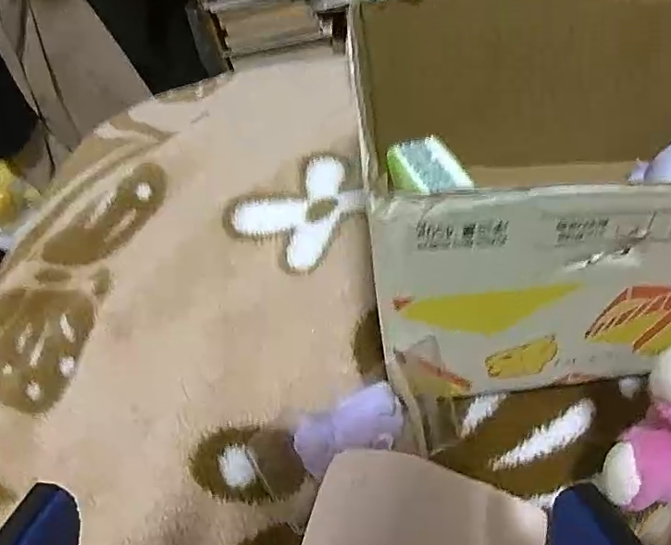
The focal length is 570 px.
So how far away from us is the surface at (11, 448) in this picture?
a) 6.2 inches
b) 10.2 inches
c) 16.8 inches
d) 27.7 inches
b
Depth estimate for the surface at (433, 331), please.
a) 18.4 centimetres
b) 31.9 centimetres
a
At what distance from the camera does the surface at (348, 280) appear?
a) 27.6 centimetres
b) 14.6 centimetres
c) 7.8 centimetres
a
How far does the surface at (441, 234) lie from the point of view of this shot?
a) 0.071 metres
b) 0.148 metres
b
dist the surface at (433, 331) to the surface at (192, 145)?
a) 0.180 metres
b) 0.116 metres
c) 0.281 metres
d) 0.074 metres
c
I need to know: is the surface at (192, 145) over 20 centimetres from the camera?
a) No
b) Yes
b
